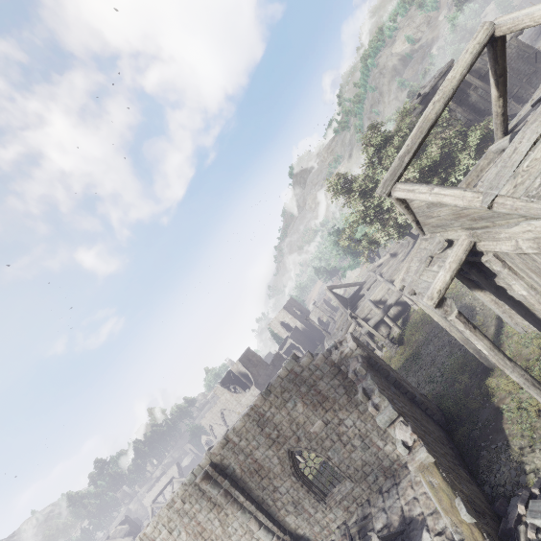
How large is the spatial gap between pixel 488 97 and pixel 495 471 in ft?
93.4

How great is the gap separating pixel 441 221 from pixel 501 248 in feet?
6.90

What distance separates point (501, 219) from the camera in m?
6.77

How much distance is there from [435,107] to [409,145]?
117 cm

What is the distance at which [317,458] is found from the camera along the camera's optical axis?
25023 millimetres

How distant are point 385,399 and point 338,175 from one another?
15.9 meters

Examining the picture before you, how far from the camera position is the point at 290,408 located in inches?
588

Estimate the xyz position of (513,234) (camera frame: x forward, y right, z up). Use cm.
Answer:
(677, 546, 80)

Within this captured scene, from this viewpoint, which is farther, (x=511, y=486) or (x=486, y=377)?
(x=486, y=377)

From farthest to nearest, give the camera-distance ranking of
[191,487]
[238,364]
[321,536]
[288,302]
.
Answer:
1. [288,302]
2. [238,364]
3. [191,487]
4. [321,536]

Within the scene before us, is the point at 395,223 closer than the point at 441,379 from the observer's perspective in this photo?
No

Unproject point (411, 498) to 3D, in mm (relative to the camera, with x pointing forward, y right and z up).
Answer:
(12299, 5718, -9150)

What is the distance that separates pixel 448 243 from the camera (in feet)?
34.1

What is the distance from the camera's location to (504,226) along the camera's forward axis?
6928 millimetres

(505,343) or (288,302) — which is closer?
(505,343)

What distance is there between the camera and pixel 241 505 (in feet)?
50.8

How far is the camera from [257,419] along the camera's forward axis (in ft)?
50.3

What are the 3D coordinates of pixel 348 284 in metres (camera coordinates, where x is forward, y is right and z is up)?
(33.32, 8.61, -1.52)

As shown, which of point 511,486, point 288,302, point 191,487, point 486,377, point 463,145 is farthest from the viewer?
point 288,302

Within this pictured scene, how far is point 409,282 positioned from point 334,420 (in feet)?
25.0

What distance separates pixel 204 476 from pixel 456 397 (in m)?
12.7

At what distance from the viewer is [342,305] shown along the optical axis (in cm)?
2982

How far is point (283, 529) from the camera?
15510mm
